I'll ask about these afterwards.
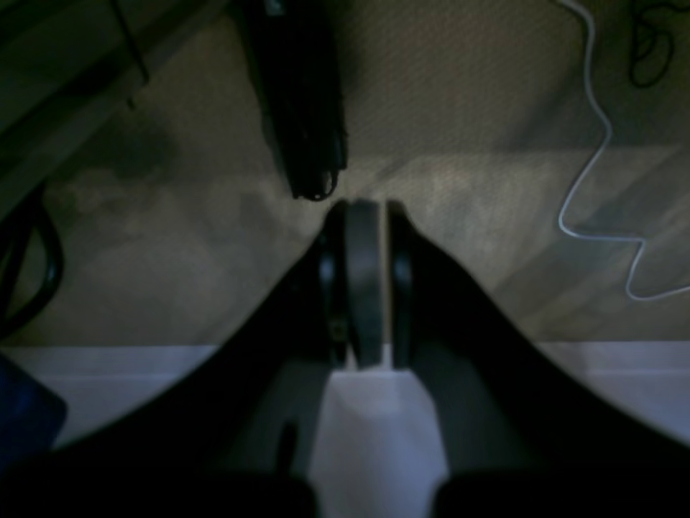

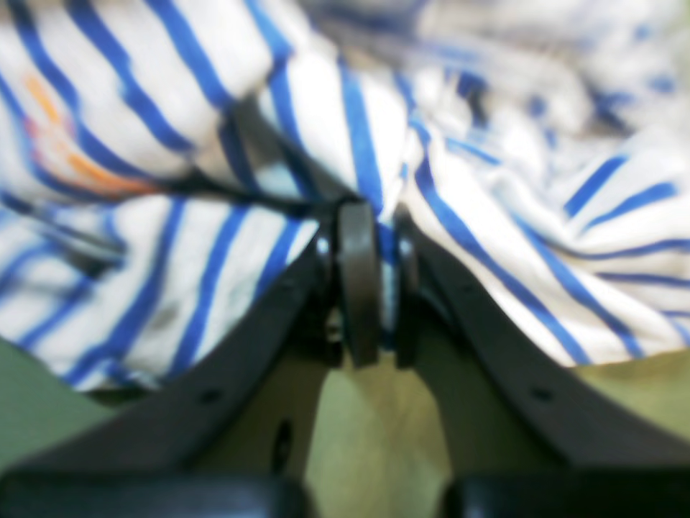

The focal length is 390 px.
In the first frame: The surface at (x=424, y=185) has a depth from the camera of 70cm.
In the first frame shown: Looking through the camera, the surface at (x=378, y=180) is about 69cm away.
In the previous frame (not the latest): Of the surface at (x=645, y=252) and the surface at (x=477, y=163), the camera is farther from the surface at (x=645, y=252).
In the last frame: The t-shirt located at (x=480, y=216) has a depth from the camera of 12cm.
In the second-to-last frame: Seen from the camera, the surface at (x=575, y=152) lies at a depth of 63cm.
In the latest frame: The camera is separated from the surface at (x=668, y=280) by 13cm.
